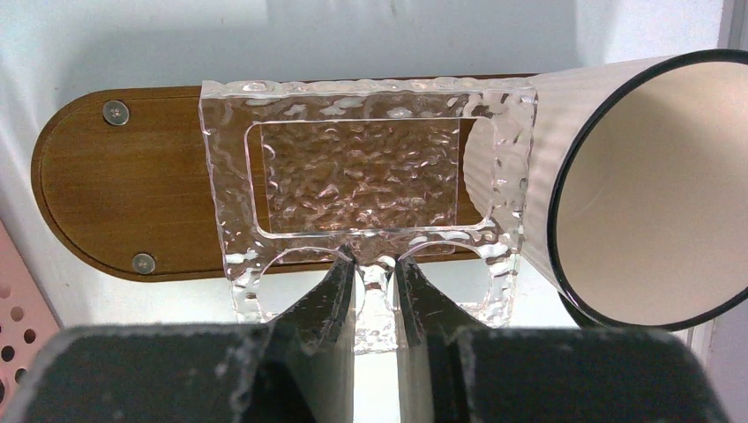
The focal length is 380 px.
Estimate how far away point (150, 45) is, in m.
0.196
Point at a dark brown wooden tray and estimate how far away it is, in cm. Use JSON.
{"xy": [123, 186], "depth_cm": 18.9}
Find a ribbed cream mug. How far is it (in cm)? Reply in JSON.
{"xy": [635, 176], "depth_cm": 16.8}
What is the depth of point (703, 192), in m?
0.139
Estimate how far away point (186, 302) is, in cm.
23.7
